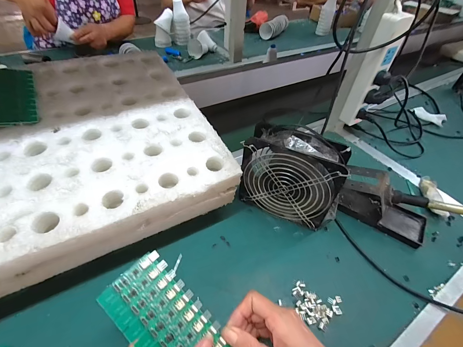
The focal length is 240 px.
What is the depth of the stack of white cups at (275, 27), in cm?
117.1
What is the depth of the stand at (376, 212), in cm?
41.6
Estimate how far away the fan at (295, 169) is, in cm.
39.1
